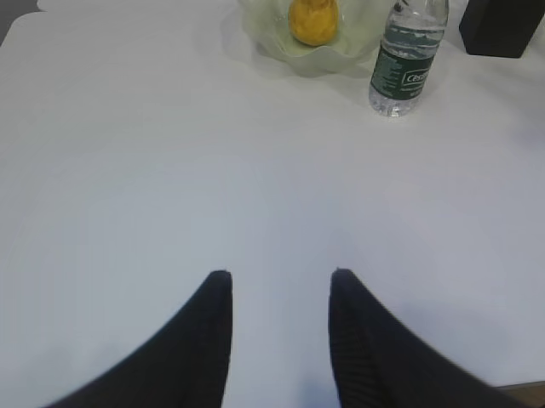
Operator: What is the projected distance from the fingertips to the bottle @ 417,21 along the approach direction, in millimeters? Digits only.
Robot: 342
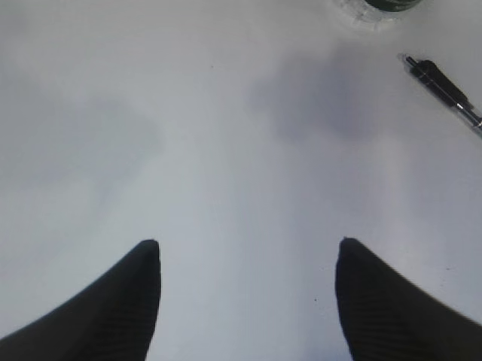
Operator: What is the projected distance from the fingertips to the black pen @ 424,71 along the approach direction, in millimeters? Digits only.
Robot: 193
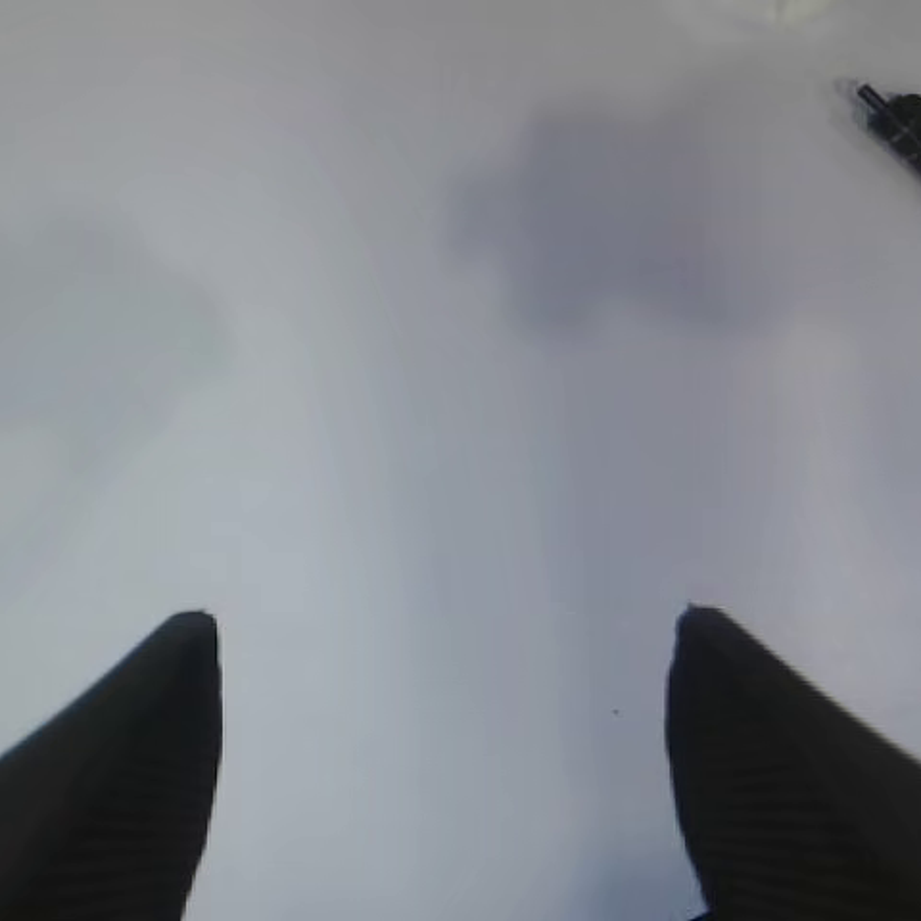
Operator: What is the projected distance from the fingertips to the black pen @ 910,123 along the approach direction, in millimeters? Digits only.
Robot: 192
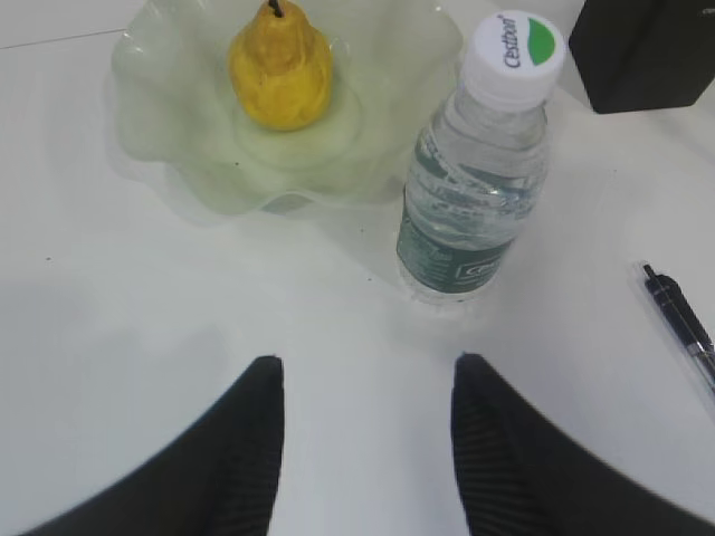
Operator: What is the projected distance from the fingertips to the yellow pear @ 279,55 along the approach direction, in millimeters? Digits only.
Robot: 241
